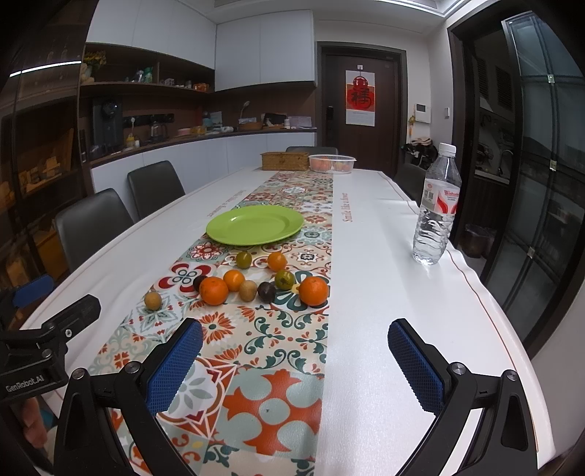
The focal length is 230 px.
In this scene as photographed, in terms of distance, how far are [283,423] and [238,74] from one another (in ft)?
8.144

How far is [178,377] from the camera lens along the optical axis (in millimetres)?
75

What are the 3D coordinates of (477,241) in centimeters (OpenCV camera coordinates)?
(171.5, -9.8, 162.0)

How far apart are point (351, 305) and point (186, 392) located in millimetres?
232

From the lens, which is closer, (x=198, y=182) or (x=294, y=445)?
(x=294, y=445)

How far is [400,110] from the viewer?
189.7 cm

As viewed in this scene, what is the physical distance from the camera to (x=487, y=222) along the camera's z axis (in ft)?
5.517

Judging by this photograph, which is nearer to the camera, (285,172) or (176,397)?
(176,397)

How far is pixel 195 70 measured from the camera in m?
1.507

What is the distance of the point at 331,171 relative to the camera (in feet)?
3.648

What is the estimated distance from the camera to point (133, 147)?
3.961 feet

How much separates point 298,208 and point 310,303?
0.396 m

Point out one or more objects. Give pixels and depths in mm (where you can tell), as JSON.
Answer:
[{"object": "water bottle", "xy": [436, 205]}, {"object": "empty green plate", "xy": [255, 224], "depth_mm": 523}]

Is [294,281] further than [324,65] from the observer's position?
No

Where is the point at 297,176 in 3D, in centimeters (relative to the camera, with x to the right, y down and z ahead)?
(0.8, -36.8, 105.3)

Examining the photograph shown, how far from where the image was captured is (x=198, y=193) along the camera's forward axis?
84.5 cm

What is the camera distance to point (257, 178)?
3.368 feet

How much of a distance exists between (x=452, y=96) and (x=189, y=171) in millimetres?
2323
